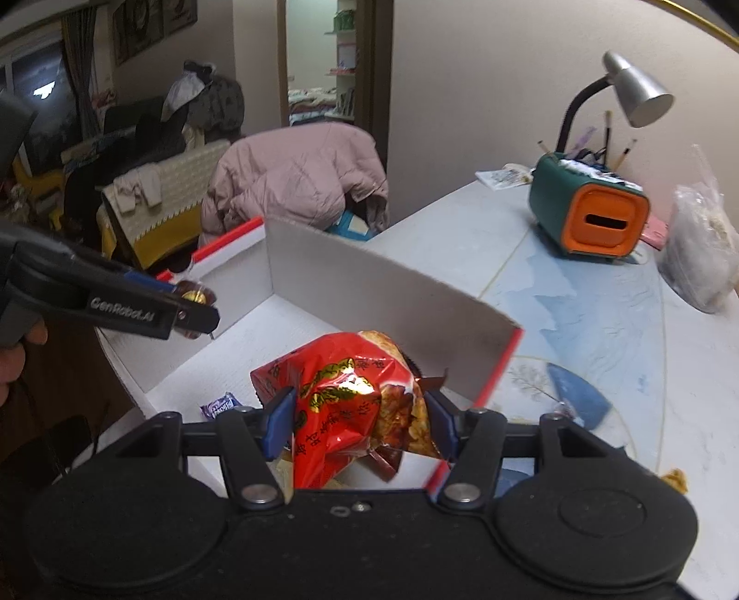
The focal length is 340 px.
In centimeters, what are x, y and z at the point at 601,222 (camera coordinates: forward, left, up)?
(46.0, -39.7, 15.4)

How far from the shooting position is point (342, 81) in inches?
104.09

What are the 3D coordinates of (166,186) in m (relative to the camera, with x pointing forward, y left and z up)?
(1.373, 0.945, 0.615)

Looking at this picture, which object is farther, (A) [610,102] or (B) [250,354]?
(A) [610,102]

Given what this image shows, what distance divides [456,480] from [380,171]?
3.480 ft

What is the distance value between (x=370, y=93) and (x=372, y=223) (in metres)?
1.834

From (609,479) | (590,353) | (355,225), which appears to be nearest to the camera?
(609,479)

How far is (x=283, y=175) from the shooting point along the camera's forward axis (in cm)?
89.0

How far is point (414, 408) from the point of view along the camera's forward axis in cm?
13.0

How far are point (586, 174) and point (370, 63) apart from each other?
2.409 metres

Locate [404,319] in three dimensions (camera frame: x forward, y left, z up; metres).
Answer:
(0.309, -0.037, -0.004)

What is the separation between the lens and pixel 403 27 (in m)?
0.851

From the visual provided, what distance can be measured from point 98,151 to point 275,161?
1.798 metres

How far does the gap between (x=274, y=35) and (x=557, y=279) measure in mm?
2008

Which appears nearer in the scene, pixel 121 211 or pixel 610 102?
pixel 610 102

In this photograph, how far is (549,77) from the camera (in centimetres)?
69.4

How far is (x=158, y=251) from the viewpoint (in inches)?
59.32

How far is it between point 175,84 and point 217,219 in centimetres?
127.7

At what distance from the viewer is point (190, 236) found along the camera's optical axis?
63.95 inches

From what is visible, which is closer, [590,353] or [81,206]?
[590,353]

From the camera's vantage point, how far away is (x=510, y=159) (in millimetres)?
924

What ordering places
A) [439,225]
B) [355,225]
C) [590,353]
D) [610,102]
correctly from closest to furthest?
[590,353], [439,225], [610,102], [355,225]

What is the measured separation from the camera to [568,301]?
0.424 m
